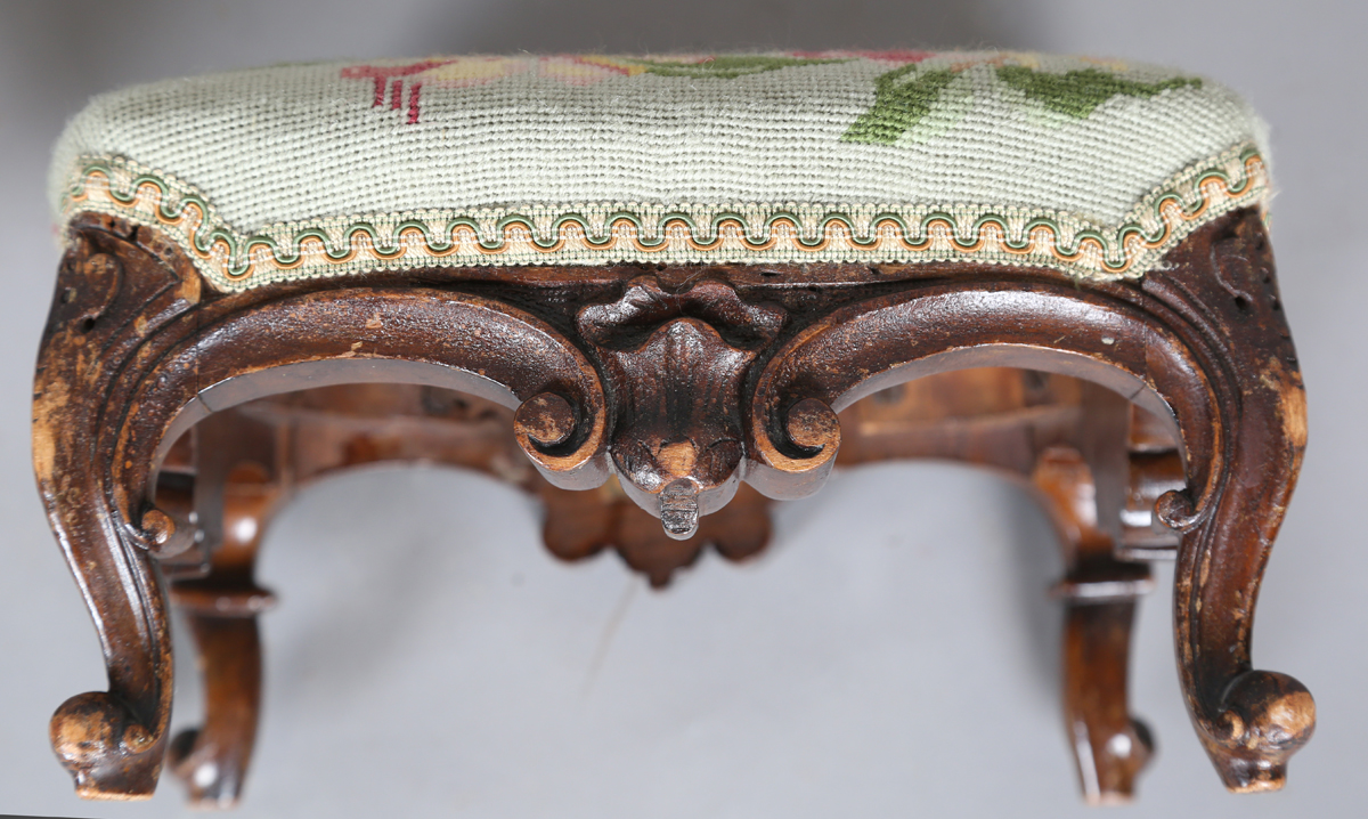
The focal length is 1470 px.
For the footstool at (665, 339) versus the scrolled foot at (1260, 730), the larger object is the footstool.
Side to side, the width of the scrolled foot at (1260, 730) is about 0.8 in.
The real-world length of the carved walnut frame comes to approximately 12.0 in.
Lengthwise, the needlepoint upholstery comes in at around 11.5 in.
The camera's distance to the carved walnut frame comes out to 13.6 in.
